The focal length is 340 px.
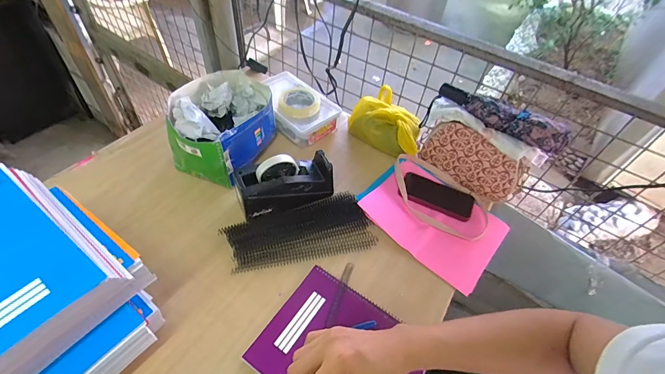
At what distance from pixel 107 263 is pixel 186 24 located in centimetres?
98.6

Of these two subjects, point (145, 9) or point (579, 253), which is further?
point (145, 9)

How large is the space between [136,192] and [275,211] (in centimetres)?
32.7

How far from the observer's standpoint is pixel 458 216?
75.8 cm

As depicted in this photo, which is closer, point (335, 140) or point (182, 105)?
point (182, 105)

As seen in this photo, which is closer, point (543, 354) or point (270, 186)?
point (543, 354)

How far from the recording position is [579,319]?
1.202ft

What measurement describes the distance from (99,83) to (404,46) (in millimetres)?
1891

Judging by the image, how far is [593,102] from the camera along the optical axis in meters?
0.665

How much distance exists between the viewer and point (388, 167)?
0.836m

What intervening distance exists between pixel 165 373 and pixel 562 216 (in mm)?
2724

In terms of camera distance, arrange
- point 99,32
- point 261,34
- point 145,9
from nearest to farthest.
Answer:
point 261,34 < point 145,9 < point 99,32

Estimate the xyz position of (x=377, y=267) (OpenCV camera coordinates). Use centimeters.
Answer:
(9.0, 16.1, 66.9)

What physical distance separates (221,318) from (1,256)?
1.005 ft

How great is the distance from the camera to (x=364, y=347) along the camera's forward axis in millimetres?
321

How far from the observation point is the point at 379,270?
667 millimetres

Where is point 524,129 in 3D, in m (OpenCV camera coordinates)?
(0.394, -0.118, 0.687)

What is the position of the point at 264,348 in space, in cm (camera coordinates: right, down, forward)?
(-11.1, 26.3, 54.5)

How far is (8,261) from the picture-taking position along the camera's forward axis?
389mm

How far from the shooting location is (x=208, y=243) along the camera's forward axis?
65.8 cm

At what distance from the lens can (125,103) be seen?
2071 mm

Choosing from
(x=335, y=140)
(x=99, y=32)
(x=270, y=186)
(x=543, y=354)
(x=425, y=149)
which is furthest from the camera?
(x=99, y=32)

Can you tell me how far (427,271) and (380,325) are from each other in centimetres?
15.6
